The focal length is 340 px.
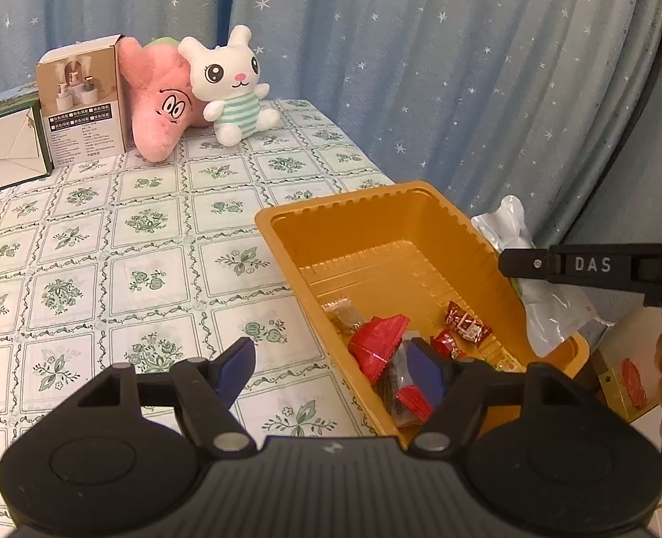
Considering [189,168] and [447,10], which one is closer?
[189,168]

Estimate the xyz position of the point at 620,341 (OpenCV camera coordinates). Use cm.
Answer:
(110.5, 28.8, 94.1)

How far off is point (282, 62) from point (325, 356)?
610mm

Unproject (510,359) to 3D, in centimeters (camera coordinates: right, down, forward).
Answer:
(17.6, 9.1, 29.8)

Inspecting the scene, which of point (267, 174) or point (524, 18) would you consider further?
point (524, 18)

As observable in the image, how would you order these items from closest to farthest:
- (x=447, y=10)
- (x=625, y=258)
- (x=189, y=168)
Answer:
(x=625, y=258)
(x=189, y=168)
(x=447, y=10)

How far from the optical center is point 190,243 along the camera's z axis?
1.140 feet

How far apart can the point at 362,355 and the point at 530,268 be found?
12.7cm

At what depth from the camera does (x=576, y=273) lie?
0.128 meters

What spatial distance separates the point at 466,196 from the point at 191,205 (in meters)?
0.948

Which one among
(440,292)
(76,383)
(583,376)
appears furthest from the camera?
(583,376)

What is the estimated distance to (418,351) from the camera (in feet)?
0.414

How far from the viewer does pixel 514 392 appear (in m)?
0.081

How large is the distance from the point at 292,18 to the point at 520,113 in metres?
0.706

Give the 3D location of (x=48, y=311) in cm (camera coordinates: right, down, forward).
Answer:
(-28.1, 4.5, 25.5)

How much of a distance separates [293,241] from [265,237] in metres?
0.047

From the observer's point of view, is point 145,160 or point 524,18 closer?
point 145,160

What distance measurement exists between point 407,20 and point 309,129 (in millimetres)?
386

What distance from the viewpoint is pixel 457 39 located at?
2.093 feet

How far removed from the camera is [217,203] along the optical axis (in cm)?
39.6

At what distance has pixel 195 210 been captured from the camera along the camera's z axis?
381 mm

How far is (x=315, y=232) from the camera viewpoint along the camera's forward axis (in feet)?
1.109

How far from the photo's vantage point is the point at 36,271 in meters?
0.279
